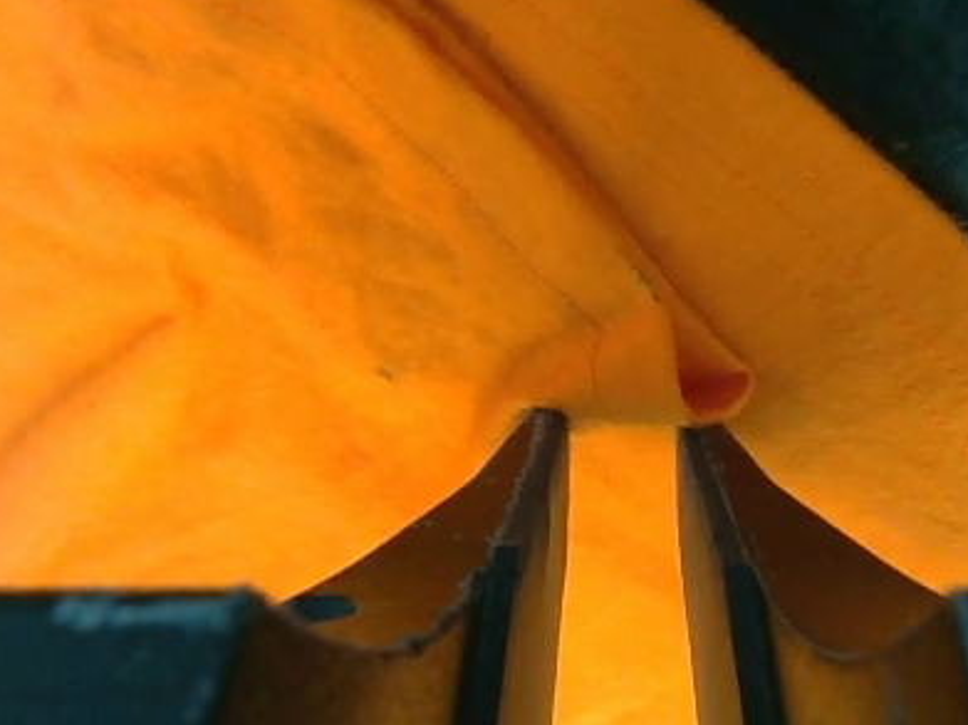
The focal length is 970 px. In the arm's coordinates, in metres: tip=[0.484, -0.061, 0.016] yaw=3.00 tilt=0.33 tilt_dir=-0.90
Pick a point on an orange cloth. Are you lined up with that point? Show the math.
Orange cloth: pixel (278, 152)
Where the gripper would land: (620, 425)
Error right in the picture ≈ -0.048 m
Error up in the picture ≈ 0.041 m
Picture right, in the arm's axes = (cos(yaw), sin(yaw)) = (cos(3.00), sin(3.00)) = (-0.990, 0.141)
Picture up, in the arm's axes = (-sin(yaw), cos(yaw)) = (-0.141, -0.990)
Move = error right × picture right + error up × picture up = -0.048 × (-0.990, 0.141) + 0.041 × (-0.141, -0.990) = (0.042, -0.047) m
Goal = tip + move = (0.484, -0.061) + (0.042, -0.047) = (0.526, -0.108) m
Length of the move = √(0.042² + (-0.047)²) = 0.063 m
Lined up (within 0.02 m)? 0.063 ≥ 0.02, so no
